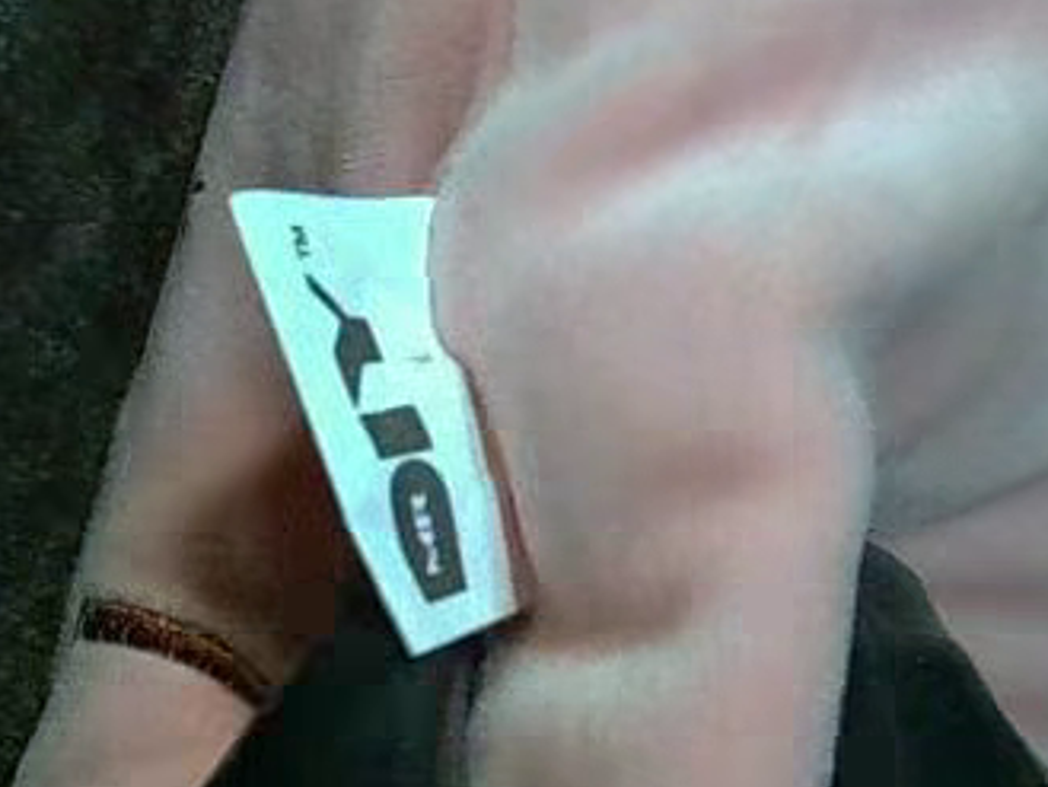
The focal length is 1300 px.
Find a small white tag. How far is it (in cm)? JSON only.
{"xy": [342, 266], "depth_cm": 8.5}
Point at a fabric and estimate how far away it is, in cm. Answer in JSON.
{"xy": [829, 68], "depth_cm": 9.3}
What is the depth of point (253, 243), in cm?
8.5
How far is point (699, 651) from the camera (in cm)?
7.2
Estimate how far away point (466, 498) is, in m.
0.083
